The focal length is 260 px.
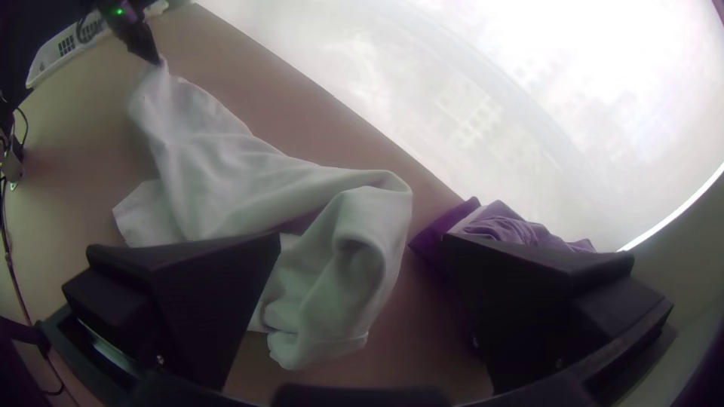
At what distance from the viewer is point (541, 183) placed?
56.8 cm

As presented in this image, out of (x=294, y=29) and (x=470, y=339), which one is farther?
(x=294, y=29)

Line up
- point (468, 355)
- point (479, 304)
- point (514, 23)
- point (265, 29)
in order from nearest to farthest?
point (479, 304)
point (468, 355)
point (514, 23)
point (265, 29)

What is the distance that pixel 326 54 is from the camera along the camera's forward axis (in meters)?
0.715

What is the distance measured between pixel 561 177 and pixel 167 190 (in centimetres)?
81.9

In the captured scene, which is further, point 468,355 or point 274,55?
point 274,55

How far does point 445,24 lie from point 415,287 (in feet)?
1.875

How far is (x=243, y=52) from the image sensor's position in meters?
0.508

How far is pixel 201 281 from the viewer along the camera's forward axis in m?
0.054

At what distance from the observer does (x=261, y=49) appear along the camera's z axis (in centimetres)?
53.5

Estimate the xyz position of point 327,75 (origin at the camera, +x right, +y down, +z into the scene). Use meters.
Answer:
(-0.107, -0.297, 0.750)

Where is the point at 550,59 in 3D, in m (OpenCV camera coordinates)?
(0.426, -0.257, 0.433)

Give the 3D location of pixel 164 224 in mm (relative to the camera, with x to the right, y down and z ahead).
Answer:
(-261, 68, 264)

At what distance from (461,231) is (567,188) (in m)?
0.475

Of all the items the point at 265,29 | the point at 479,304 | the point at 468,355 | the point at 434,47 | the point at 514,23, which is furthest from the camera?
the point at 265,29

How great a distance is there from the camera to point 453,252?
0.094 m

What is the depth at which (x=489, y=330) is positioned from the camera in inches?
2.58

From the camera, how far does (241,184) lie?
0.309 metres

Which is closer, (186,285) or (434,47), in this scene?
(186,285)

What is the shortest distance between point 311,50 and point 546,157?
73.6 cm

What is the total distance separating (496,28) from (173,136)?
68.0 cm

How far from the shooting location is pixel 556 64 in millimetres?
428

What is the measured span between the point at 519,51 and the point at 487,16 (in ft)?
0.361
